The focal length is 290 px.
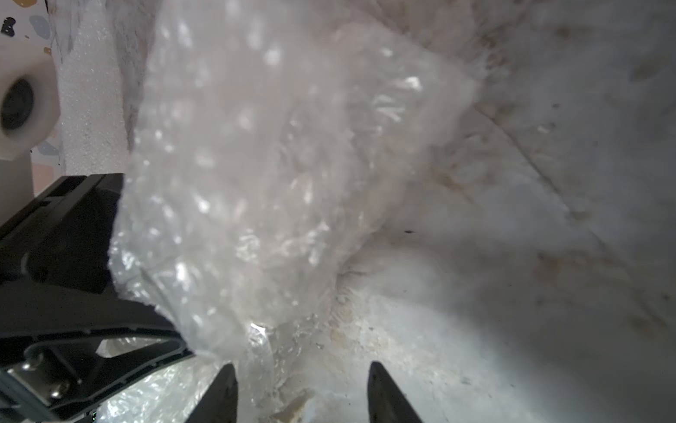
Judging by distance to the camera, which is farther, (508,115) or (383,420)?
(508,115)

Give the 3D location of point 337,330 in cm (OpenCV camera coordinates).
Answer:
(-0.1, 5.6, 14.8)

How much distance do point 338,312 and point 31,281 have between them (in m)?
0.128

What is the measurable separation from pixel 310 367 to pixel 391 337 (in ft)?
0.183

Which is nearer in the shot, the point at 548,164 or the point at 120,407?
the point at 548,164

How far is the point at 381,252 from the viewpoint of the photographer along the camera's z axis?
13.2 centimetres

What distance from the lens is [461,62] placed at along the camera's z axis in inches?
4.30

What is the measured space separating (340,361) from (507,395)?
71 mm

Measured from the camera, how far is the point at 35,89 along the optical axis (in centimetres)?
9.0

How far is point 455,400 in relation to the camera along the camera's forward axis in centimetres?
11.8

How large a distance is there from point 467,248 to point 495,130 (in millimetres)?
39

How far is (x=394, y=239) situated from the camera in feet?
0.418

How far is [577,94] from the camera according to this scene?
9.4 cm

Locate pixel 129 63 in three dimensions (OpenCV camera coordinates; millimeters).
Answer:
(-215, -142, 275)

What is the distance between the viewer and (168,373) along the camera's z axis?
0.422 ft

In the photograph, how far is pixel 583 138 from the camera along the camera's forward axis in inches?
3.69
